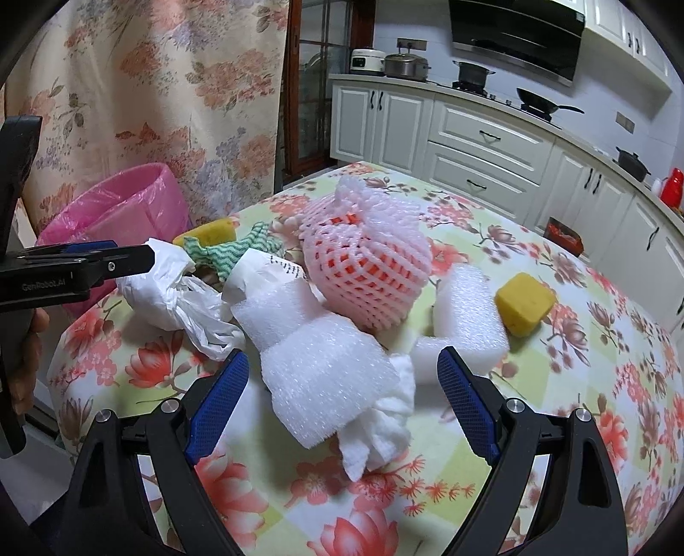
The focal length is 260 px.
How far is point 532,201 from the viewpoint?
1.194m

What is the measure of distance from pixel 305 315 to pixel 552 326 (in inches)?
9.90

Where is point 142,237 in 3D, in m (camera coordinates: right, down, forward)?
(-0.238, -0.054, 0.241)

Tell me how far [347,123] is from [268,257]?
6.053 ft

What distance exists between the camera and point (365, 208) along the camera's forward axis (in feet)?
0.542

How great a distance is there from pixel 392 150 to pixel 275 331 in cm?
174.7

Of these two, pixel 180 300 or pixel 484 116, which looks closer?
pixel 180 300

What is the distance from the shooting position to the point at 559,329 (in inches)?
8.26

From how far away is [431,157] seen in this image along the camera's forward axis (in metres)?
1.457

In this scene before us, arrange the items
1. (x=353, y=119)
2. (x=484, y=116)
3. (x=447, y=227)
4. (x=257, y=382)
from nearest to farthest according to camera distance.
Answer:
1. (x=257, y=382)
2. (x=447, y=227)
3. (x=484, y=116)
4. (x=353, y=119)

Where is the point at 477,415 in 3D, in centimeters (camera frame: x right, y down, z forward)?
(4.4, 4.4, 7.2)

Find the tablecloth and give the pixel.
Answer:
[599,350]

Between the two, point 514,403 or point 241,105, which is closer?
point 514,403

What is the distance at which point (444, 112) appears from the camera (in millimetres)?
1228

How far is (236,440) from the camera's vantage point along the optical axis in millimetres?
140

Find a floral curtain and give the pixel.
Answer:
(170,86)

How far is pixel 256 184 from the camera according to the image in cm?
62.8

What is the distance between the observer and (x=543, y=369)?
17.8cm

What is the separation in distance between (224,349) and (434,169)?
166.4 centimetres
